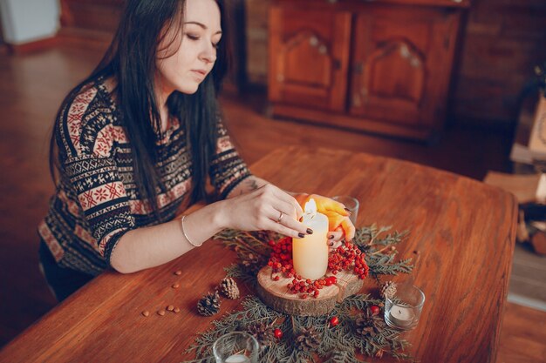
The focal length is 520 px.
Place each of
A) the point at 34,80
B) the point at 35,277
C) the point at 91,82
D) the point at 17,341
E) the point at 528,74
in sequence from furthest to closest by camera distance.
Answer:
the point at 34,80, the point at 528,74, the point at 35,277, the point at 91,82, the point at 17,341

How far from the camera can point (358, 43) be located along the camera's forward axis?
330cm

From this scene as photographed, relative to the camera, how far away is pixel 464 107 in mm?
3656

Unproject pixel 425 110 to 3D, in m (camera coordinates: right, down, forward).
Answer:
(0.97, -0.45, 3.29)

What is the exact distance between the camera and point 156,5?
1.12m

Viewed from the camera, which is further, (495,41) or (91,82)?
(495,41)

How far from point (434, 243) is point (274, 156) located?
599 mm

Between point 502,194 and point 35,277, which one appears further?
point 35,277

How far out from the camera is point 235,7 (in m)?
4.13

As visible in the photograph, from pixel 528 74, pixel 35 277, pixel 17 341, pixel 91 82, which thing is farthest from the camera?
pixel 528 74

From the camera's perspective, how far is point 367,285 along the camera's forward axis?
103 centimetres

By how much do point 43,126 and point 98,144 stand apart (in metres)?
2.89

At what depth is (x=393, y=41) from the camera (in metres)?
3.20

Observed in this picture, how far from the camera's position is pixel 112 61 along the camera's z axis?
49.7 inches

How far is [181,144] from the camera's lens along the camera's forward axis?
139 cm

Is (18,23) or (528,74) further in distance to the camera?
(18,23)

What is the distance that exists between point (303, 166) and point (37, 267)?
1.41 m

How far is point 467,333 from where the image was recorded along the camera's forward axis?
91cm

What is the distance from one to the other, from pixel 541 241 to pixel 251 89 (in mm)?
2970

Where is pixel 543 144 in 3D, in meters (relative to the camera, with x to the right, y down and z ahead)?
(1.17, -0.16, 2.22)

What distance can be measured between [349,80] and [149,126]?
7.87ft

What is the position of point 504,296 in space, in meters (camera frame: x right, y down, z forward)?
(0.46, 0.23, 1.01)

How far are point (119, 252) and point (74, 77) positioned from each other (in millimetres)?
4205
